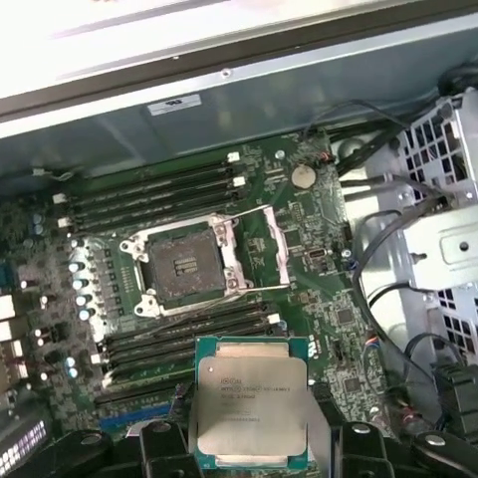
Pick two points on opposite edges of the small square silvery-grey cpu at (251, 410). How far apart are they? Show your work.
Actual size ≈ 3.8 cm
Opposite edges: (251, 357), (251, 455)
Size in the image = 455 − 357 = 98 px
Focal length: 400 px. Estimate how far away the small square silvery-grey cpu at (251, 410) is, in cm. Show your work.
Depth = focal length × actual size / size in the image = 400 × 3.8 / 98 = 15.5 cm
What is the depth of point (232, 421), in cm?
15.4
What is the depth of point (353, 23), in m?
0.187
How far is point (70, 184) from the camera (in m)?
0.335
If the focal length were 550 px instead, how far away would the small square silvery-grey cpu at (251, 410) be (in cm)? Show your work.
Depth = focal length × actual size / size in the image = 550 × 3.8 / 98 = 21.3 cm
